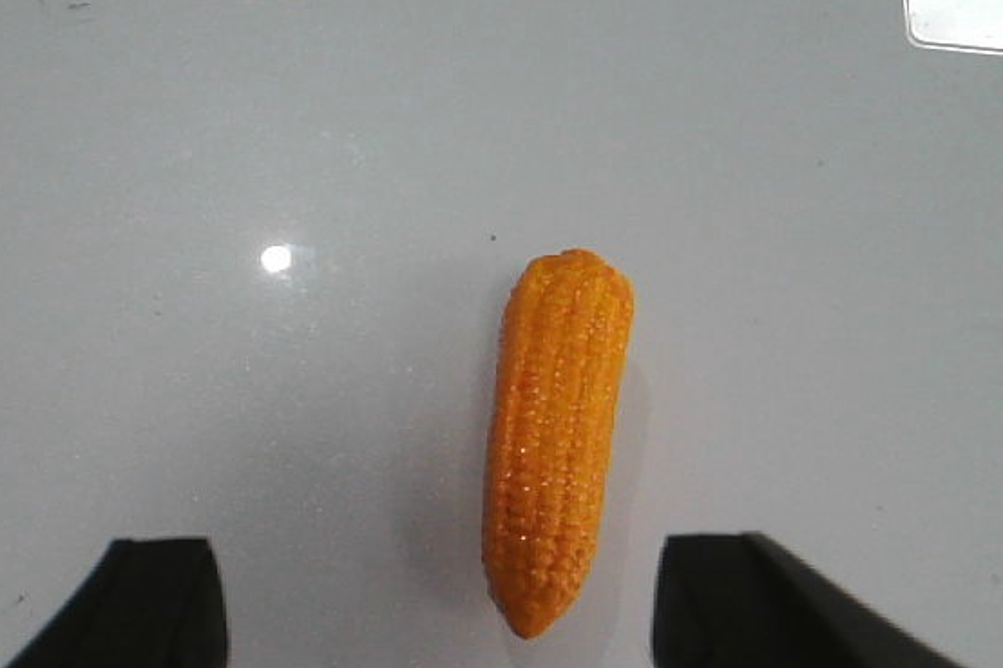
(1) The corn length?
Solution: about 5.3 inches
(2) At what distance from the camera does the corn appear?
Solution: about 12.2 inches
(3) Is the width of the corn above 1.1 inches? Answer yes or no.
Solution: yes
